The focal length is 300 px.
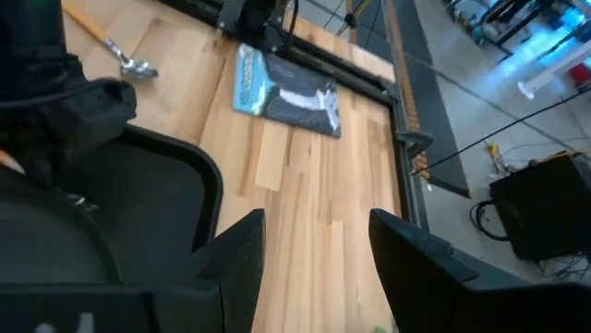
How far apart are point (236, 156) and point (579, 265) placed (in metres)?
3.12

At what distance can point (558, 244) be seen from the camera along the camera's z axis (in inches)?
74.60

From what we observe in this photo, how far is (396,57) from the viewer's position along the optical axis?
2.71 meters

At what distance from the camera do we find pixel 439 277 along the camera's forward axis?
6.3 cm

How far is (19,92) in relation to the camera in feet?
0.79

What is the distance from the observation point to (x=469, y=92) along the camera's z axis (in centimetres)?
309.5

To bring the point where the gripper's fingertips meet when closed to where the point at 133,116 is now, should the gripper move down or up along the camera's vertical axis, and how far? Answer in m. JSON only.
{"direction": "up", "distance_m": 0.069}

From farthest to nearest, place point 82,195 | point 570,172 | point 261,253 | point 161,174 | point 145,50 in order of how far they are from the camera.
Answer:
point 570,172, point 145,50, point 161,174, point 82,195, point 261,253

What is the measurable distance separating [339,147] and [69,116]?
43.0 centimetres

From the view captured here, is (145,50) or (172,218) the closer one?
(172,218)

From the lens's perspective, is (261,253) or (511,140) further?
(511,140)

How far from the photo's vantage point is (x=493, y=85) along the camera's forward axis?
352.2cm

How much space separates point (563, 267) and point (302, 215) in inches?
113.45

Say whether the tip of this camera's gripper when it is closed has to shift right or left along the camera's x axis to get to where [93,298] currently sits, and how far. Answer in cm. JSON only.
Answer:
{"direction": "left", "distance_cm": 3.4}

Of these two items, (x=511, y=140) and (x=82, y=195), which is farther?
(x=511, y=140)

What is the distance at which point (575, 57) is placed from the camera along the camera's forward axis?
355.3 cm

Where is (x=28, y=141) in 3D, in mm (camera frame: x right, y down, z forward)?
(-240, -25, 266)

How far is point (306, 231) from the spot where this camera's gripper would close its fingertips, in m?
0.35

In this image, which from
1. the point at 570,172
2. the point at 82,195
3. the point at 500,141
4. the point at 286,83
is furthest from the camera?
the point at 500,141

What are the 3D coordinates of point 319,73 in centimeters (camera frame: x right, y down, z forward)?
(5.5, -20.5, 64.1)

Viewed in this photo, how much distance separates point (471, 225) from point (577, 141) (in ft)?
10.40

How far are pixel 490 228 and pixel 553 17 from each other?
415.7cm

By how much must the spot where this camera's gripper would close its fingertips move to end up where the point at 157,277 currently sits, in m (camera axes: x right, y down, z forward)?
(-0.165, 0.104, 0.226)

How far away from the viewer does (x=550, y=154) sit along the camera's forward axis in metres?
3.26

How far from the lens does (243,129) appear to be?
49.3cm

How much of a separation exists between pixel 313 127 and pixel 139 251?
0.35 metres

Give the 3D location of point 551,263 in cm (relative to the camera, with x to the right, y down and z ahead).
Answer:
(199.0, 72.7, 226.7)
